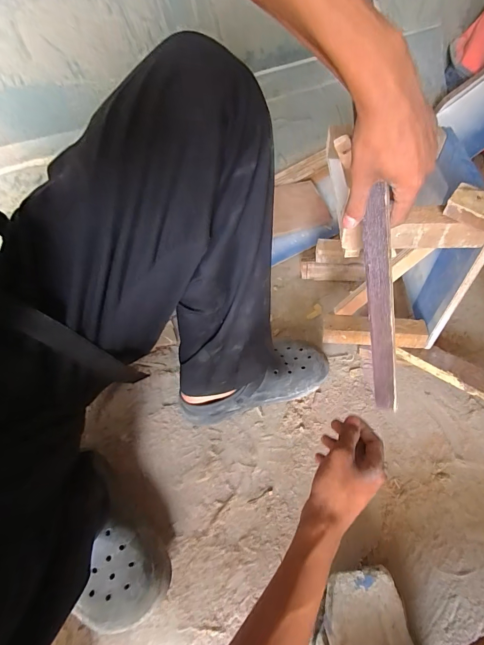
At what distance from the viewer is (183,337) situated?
532mm

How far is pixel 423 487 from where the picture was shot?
0.521 metres

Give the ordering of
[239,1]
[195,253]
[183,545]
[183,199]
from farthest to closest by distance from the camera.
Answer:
1. [239,1]
2. [183,545]
3. [195,253]
4. [183,199]

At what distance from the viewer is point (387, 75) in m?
0.249

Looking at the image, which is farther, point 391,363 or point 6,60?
point 6,60

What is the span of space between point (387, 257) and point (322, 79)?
3.084 feet

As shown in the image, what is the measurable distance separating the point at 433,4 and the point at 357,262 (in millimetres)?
1105

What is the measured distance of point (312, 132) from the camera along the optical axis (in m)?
1.060

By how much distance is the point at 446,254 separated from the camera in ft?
1.758

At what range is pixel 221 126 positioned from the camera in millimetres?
303

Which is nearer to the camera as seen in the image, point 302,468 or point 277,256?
point 302,468

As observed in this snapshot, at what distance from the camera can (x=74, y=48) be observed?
2.612 ft

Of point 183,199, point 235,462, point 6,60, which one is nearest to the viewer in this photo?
point 183,199

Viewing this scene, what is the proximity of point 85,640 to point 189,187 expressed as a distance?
59.3 cm

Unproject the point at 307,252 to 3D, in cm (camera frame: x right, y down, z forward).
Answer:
(18.4, -17.8, 87.9)

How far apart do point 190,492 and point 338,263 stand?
56.4 centimetres

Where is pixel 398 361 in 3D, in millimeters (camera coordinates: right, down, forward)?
(331, 82, 653)

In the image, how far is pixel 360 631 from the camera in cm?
38.1

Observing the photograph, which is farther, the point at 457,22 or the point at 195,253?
the point at 457,22

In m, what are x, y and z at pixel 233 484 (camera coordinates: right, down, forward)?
(-0.004, 0.274, 0.574)

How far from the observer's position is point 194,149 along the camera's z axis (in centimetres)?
31.6

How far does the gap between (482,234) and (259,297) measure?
12.57 inches

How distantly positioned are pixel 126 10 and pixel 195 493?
0.961m
